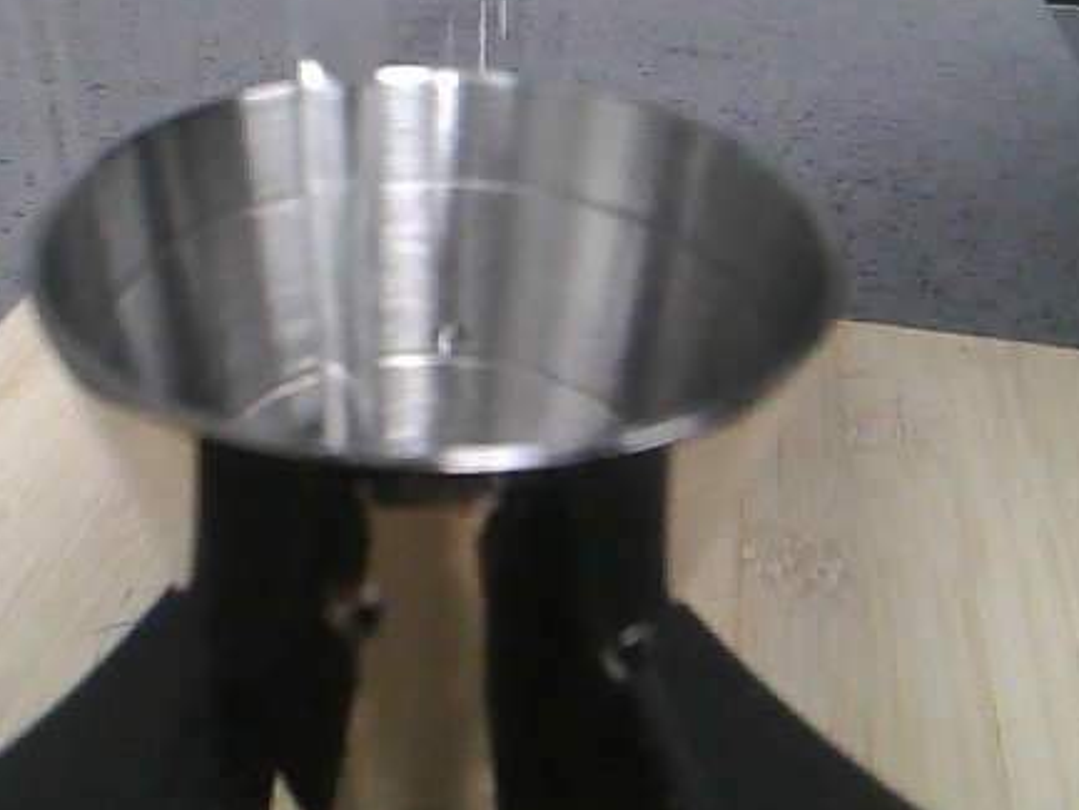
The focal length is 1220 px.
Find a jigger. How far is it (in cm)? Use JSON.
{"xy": [581, 280], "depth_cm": 9.9}
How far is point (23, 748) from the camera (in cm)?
7.2
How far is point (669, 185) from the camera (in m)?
0.093
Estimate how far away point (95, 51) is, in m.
0.497
